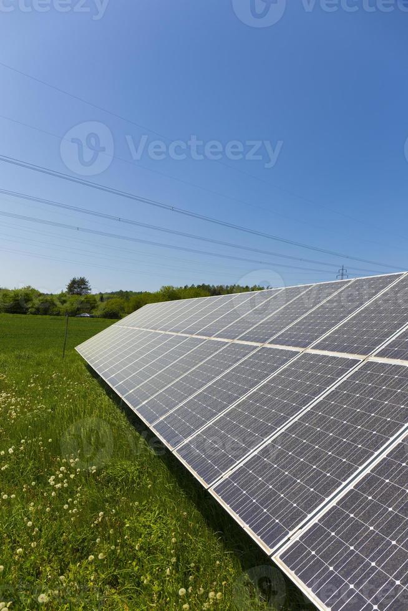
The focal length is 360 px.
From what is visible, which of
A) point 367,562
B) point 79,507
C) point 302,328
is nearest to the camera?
point 367,562

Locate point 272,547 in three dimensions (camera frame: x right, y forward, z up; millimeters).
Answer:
(593, 3135, -2104)

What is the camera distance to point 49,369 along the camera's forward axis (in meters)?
16.8

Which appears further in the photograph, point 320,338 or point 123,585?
point 320,338

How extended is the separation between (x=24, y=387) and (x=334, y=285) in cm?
1116

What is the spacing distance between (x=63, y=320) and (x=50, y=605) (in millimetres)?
67103

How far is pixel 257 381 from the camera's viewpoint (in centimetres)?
593

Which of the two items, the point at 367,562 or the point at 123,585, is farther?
the point at 123,585

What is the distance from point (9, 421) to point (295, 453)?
826 cm

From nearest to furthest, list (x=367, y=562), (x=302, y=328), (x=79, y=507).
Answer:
(x=367, y=562) → (x=79, y=507) → (x=302, y=328)

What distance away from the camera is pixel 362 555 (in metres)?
2.78

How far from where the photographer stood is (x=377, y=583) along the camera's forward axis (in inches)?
100

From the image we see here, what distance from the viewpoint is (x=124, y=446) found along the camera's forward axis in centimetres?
802

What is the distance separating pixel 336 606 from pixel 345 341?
3863 mm

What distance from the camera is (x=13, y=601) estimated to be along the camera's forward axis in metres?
4.14

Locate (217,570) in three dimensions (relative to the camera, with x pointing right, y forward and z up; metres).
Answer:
(0.16, 4.41, -3.24)

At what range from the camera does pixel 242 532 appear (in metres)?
5.09

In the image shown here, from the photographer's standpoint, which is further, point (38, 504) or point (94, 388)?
point (94, 388)

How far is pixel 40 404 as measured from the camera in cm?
1070

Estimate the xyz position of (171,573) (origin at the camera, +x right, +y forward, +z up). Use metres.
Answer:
(-0.39, 4.37, -3.24)

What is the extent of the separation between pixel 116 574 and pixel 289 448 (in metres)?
2.69

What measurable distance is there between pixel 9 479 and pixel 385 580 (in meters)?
6.76

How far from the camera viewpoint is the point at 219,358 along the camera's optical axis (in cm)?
767
